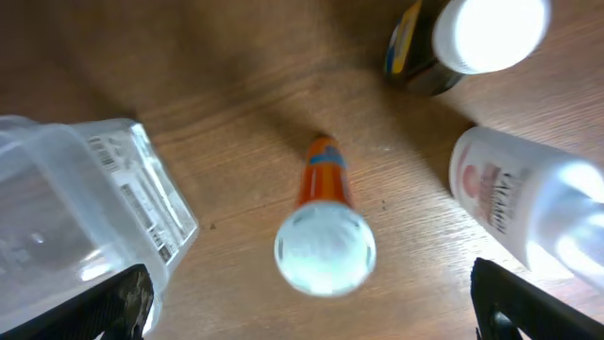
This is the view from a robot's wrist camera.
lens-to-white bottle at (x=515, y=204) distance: 0.148 m
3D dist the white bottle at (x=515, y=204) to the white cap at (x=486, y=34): 0.087 m
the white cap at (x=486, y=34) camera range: 0.104 m
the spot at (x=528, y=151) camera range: 0.153 m
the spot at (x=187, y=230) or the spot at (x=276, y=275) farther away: the spot at (x=276, y=275)
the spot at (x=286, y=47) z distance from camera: 0.212 m
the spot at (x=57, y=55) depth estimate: 0.227 m
